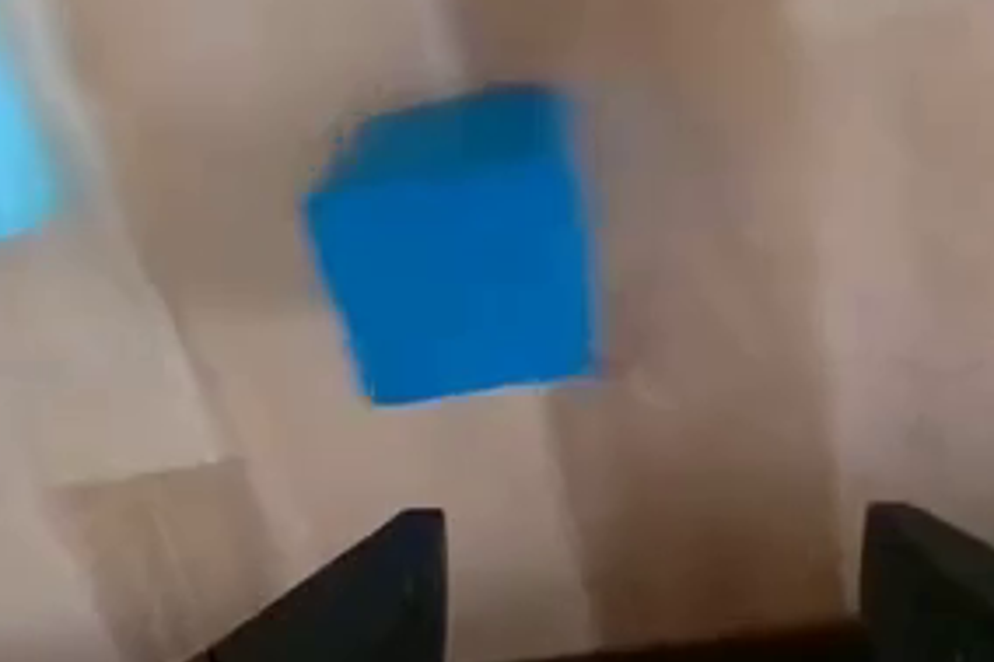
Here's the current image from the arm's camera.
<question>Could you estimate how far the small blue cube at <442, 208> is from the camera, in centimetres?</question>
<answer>The depth is 13.3 cm.</answer>
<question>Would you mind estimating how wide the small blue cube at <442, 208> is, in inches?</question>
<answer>Approximately 1.3 in.</answer>
